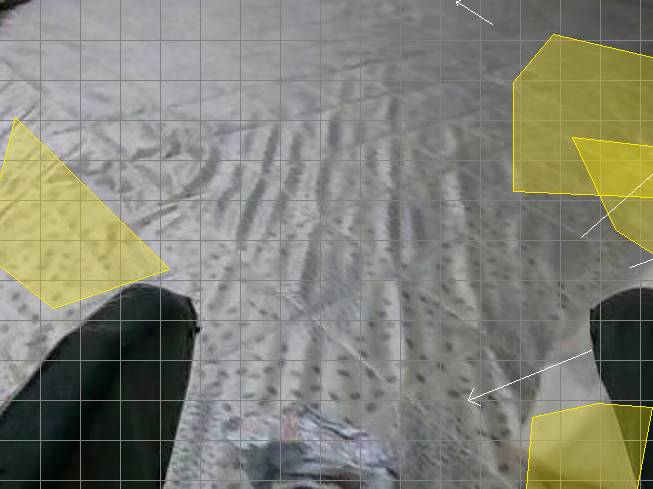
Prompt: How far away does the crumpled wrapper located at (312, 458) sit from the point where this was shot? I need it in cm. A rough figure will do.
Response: 34 cm.

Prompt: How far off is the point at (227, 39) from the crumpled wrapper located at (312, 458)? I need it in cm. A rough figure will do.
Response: 76 cm.

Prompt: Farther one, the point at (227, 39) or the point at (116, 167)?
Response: The point at (227, 39).

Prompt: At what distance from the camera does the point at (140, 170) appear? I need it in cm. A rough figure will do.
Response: 63 cm.

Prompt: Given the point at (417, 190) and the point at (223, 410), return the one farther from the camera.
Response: The point at (417, 190).

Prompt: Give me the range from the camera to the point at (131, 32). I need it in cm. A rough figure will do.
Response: 94 cm.

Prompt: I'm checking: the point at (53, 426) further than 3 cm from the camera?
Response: Yes.

